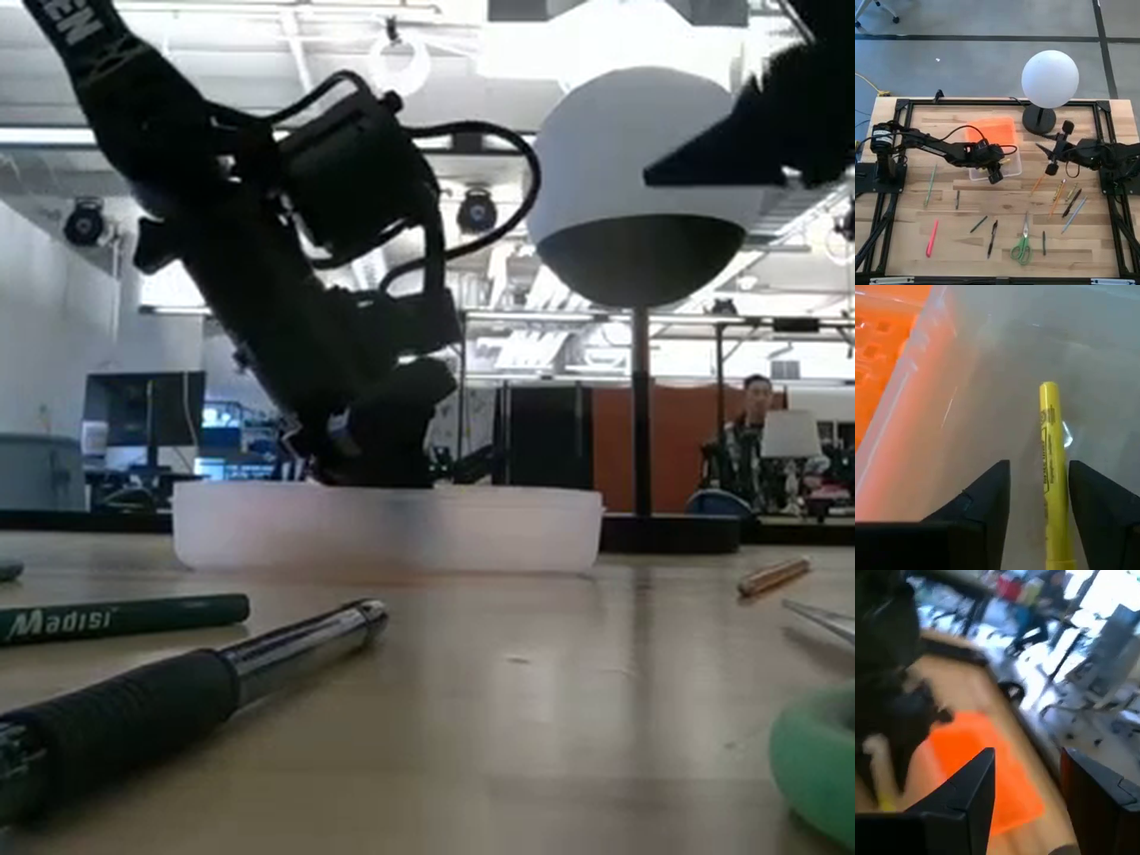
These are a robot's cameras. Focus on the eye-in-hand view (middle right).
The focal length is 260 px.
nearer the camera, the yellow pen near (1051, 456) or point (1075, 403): The yellow pen near (1051, 456).
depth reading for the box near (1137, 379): 0.13 m.
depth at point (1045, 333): 0.14 m.
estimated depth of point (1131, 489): 0.11 m.
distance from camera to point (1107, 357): 0.14 m.
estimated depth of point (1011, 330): 0.15 m.
